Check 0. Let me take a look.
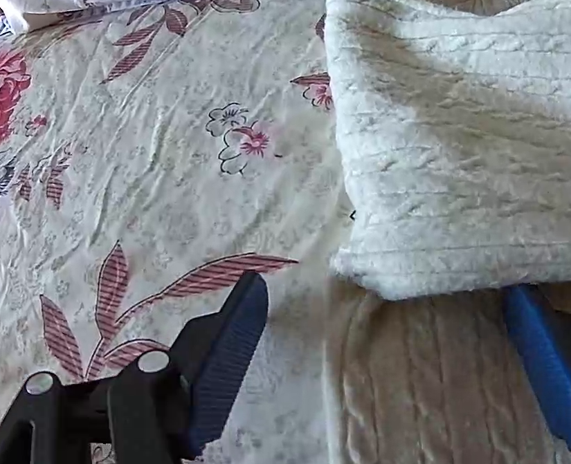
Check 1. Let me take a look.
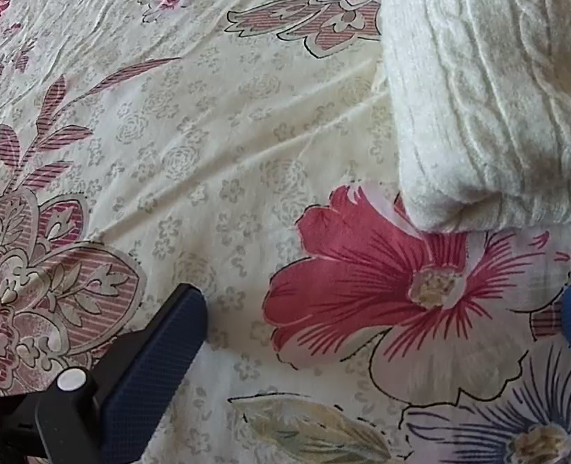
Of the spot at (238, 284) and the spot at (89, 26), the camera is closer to the spot at (238, 284).
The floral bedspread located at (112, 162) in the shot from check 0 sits 18 centimetres from the camera.
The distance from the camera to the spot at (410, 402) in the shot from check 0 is 10 centimetres.
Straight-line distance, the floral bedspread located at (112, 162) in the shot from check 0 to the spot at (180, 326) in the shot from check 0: 9 centimetres.
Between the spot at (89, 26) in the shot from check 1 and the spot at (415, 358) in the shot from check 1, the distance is 23 centimetres.
